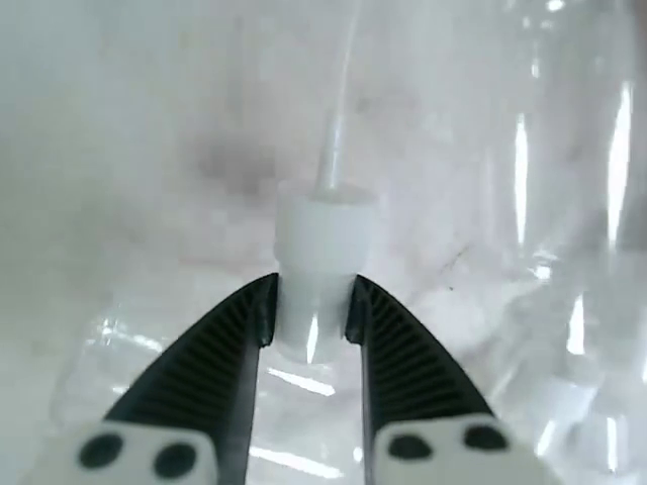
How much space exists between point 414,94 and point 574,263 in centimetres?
8.0

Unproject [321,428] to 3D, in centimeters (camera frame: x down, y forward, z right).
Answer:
(6.9, 17.0, -0.4)

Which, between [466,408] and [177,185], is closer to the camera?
[466,408]

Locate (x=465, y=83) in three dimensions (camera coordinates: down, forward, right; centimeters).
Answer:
(-4.7, 13.5, 3.9)

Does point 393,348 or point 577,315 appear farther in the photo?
point 577,315

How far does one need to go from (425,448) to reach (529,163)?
0.102 m

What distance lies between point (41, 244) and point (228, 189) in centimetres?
6.1

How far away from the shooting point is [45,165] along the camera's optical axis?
135mm

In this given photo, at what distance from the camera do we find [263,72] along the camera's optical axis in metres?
0.130

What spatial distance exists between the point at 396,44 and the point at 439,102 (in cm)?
2.1

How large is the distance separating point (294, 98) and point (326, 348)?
7.3 centimetres

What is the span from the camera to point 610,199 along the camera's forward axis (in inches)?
5.84

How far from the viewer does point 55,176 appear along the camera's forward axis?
136 mm

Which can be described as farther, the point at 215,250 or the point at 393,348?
the point at 215,250

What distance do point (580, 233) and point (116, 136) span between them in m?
0.149

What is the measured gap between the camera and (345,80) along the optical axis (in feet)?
0.434

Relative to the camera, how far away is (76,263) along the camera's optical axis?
0.477ft

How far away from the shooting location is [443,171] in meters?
0.143

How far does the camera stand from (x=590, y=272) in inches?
6.16

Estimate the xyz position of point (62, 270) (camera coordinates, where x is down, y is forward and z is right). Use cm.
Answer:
(0.9, 14.6, -8.6)

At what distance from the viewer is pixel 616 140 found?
14.3 centimetres
